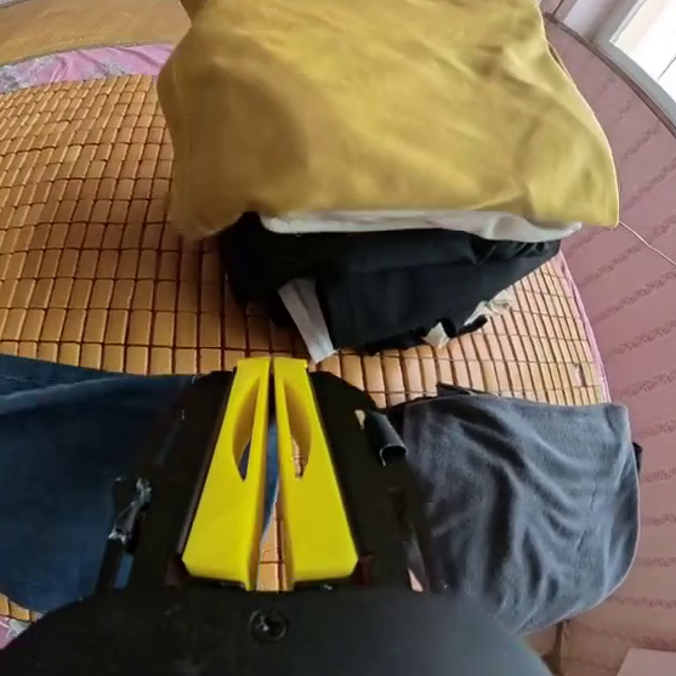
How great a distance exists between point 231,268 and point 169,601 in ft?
0.977

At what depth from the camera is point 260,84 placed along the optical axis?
13.8cm

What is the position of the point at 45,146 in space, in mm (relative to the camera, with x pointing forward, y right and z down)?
(332, -412, -298)

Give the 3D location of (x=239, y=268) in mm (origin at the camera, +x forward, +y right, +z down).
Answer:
(295, -87, -63)

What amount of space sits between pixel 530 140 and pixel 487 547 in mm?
294

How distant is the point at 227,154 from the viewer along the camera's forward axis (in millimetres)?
145

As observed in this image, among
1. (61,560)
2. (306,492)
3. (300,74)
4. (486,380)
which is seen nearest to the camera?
(306,492)

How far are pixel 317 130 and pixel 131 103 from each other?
51.1 centimetres

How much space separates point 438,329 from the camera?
33.2 centimetres

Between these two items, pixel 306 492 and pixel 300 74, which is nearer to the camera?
pixel 306 492

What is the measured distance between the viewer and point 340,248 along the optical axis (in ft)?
0.793

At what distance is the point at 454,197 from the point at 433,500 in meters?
0.223

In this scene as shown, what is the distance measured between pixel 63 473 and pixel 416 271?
34.3 centimetres

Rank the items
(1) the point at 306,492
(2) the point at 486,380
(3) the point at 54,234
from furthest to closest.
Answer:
(2) the point at 486,380
(3) the point at 54,234
(1) the point at 306,492

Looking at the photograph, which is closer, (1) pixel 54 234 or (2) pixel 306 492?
(2) pixel 306 492

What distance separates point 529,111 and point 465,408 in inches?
9.14

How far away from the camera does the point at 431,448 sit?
0.885 ft

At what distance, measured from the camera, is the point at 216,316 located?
0.321m

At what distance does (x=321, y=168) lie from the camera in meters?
0.143

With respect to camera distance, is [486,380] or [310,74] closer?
[310,74]

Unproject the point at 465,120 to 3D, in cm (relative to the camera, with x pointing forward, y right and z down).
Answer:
(16.6, 7.6, -12.0)

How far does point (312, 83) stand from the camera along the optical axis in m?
0.142

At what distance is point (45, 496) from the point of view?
0.194 m
